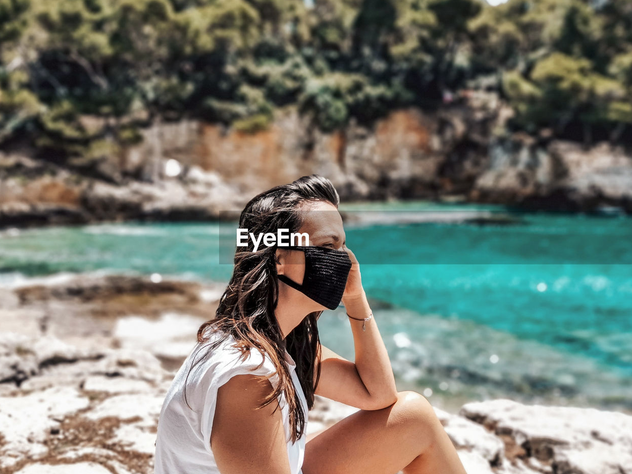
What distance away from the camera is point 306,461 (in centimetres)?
134

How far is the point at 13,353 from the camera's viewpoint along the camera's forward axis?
2.72 metres

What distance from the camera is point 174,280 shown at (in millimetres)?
7492

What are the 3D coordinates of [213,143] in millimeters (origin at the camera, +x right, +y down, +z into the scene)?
(-3416, -3120, 18111)

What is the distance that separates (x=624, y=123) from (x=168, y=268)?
1583cm

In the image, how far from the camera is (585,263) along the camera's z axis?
9.38 m

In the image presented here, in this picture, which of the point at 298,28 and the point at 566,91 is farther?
the point at 298,28

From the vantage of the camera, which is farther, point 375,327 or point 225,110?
point 225,110

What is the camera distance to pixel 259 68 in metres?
19.2

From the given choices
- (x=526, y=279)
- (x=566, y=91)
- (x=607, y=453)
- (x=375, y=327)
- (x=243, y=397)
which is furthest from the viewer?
(x=566, y=91)

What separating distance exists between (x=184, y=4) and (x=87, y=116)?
562cm

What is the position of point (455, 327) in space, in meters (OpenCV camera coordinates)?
(1.46, 0.95, 5.68)

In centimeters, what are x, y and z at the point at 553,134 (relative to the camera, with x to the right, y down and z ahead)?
(818, -355, 1867)

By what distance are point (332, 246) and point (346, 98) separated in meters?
19.1

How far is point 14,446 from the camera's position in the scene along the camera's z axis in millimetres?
1746

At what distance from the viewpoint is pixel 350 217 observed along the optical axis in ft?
50.2

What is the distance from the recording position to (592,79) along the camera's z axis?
16.9 metres

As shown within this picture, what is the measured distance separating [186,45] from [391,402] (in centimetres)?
1800

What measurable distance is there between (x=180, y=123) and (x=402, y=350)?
48.9 ft

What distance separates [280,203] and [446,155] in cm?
2003

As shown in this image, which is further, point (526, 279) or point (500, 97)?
point (500, 97)

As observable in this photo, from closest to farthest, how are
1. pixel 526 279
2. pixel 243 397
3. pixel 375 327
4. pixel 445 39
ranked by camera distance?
pixel 243 397 → pixel 375 327 → pixel 526 279 → pixel 445 39

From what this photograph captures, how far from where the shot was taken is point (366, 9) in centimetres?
1994
